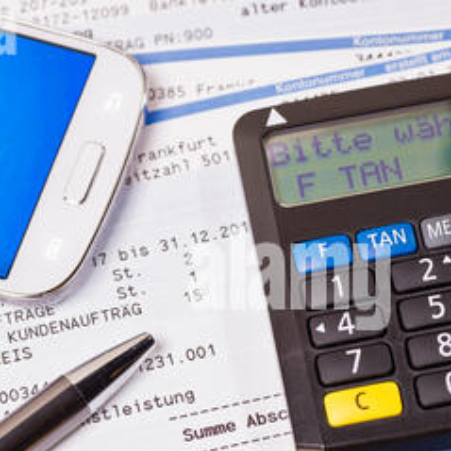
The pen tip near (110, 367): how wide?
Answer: 0.7 centimetres
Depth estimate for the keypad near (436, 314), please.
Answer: 27.1 centimetres
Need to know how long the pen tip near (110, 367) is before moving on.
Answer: 1.8 centimetres
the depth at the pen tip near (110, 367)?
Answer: 27.9 centimetres
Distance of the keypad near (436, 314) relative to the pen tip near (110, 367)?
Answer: 6.6 centimetres
